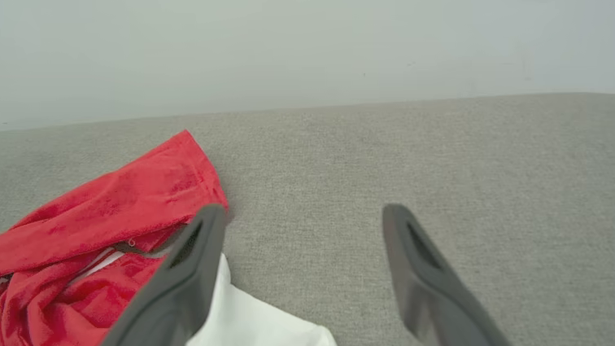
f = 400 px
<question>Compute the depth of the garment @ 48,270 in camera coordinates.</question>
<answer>10.3 inches</answer>
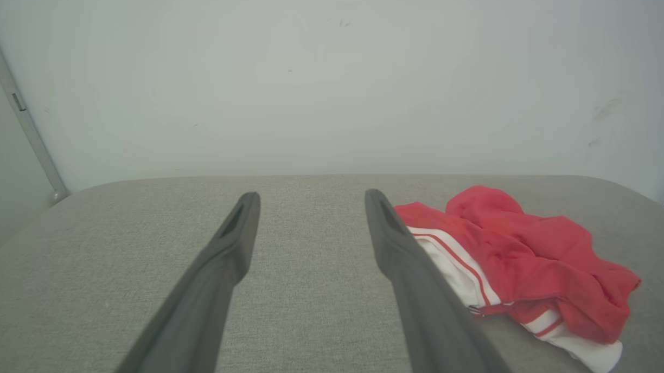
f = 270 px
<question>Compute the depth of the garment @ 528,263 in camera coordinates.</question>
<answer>8.7 inches</answer>
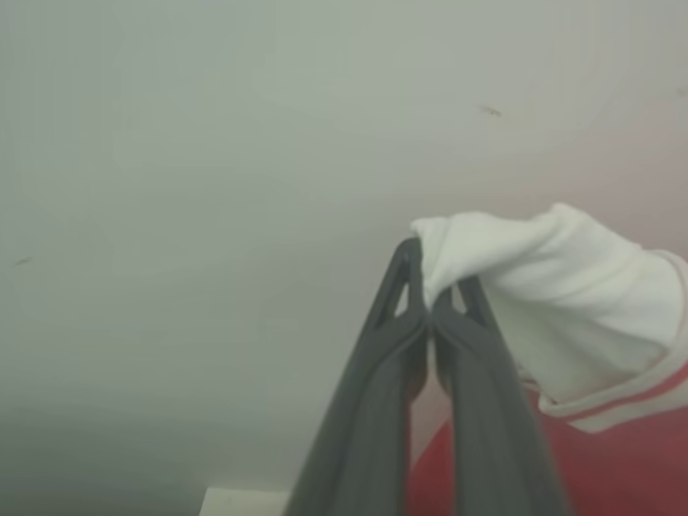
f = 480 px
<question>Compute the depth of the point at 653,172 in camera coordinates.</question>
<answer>7.5 inches</answer>
